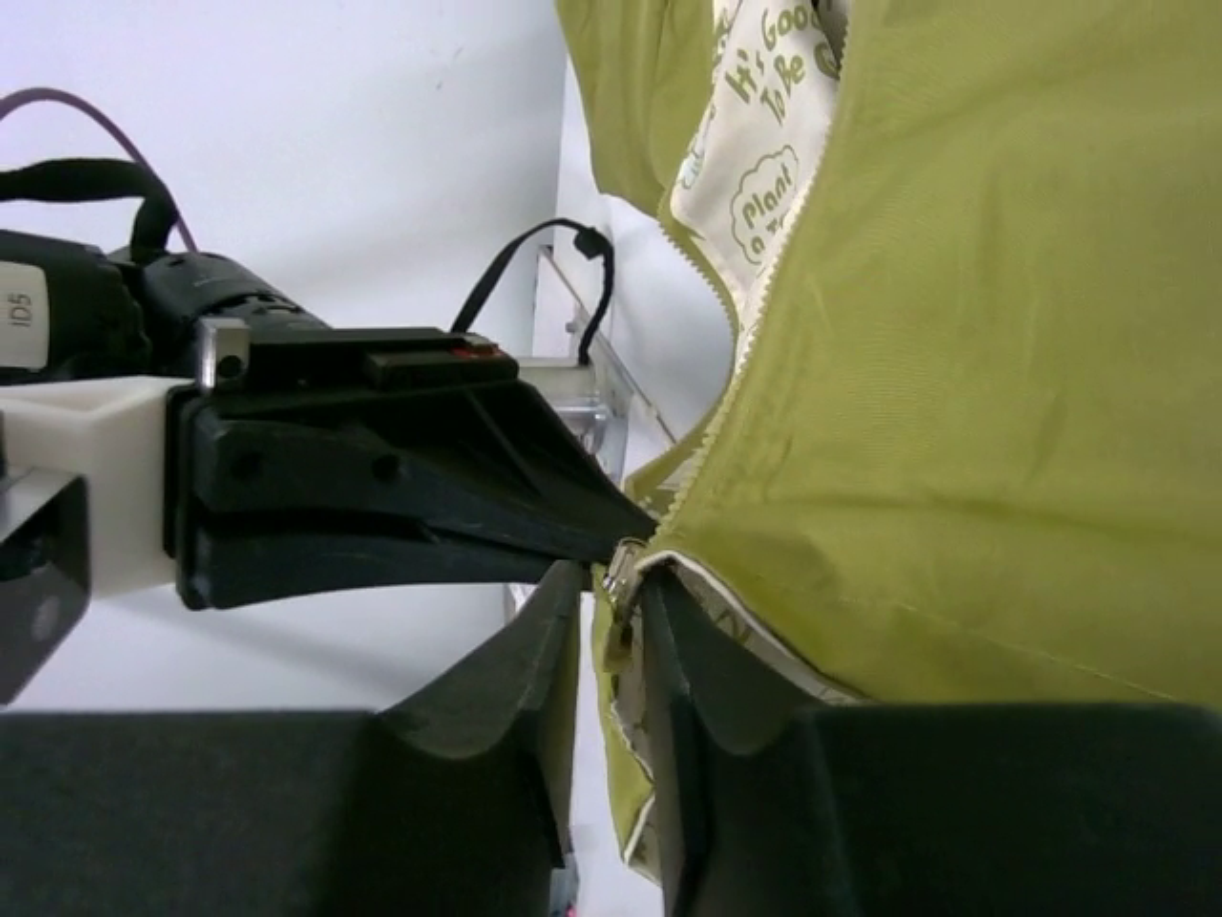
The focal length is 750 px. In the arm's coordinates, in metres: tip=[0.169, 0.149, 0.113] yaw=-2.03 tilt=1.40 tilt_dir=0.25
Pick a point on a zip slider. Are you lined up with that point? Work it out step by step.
Zip slider: at (621, 581)
Where the gripper would land if lowered straight down: (899, 562)
Gap right in the picture ≈ 0.012 m, ignoring height (the point only appears left of the landing spot because of the viewpoint)
Gap up in the picture ≈ 0.001 m
Picture right, in the arm's axes = (cos(yaw), sin(yaw)) = (cos(-2.03), sin(-2.03)) = (-0.443, -0.896)
Picture up, in the arm's axes = (-sin(yaw), cos(yaw)) = (0.896, -0.443)
Move = gap right × picture right + gap up × picture up = 0.012 × (-0.443, -0.896) + 0.001 × (0.896, -0.443) = (-0.004, -0.011) m
Goal = tip + move = (0.169, 0.149) + (-0.004, -0.011) = (0.165, 0.138) m
Distance to move = √((-0.004)² + (-0.011)²) = 0.012 m
Lined up (within 0.02 m)? 0.012 < 0.02, so yes
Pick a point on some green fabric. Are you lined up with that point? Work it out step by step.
Green fabric: at (957, 488)
Where the gripper would land if lowered straight down: (899, 562)
Gap right in the picture ≈ 0.006 m
Gap up in the picture ≈ 0.017 m
Picture right, in the arm's axes = (cos(yaw), sin(yaw)) = (cos(-2.03), sin(-2.03)) = (-0.443, -0.896)
Picture up, in the arm's axes = (-sin(yaw), cos(yaw)) = (0.896, -0.443)
Move = gap right × picture right + gap up × picture up = 0.006 × (-0.443, -0.896) + 0.017 × (0.896, -0.443) = (0.013, -0.013) m
Goal = tip + move = (0.169, 0.149) + (0.013, -0.013) = (0.182, 0.136) m
Distance to move = √(0.013² + (-0.013)²) = 0.018 m
Lined up (within 0.02 m)? 0.018 < 0.02, so yes
